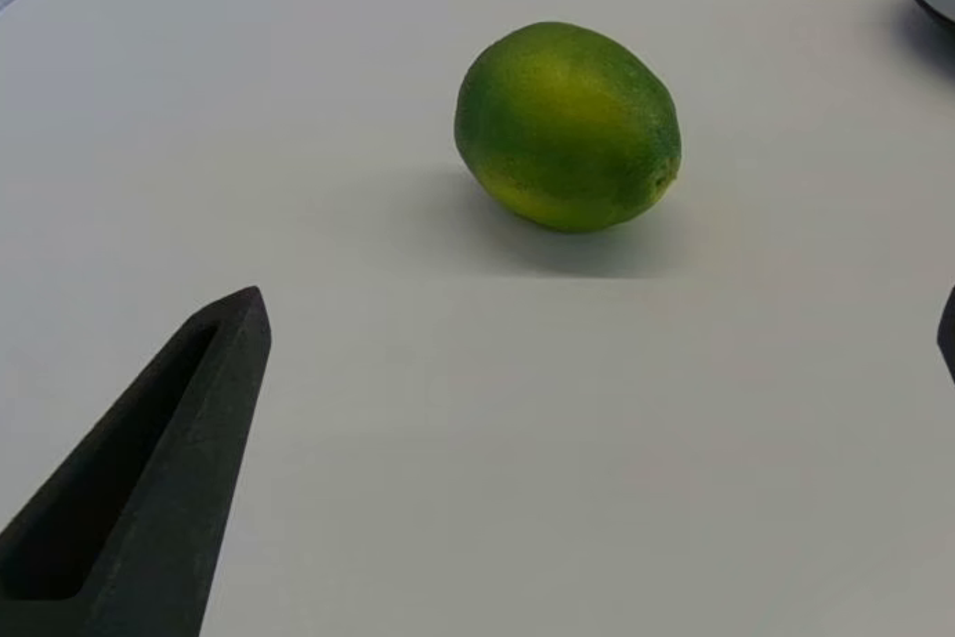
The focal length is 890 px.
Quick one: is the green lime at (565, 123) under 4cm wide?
no
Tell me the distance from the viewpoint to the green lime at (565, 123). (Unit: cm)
28.2cm
